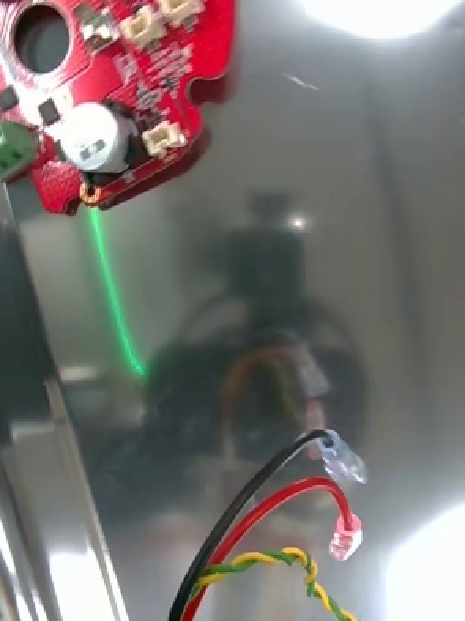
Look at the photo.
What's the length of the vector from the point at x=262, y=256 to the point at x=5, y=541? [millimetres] 121 millimeters
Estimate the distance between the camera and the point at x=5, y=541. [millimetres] 188 millimeters
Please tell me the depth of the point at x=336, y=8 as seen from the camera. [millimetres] 176 millimeters
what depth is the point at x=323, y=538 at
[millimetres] 189 millimeters
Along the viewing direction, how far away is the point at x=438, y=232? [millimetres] 180 millimeters
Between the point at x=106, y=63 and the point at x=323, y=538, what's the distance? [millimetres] 149 millimeters
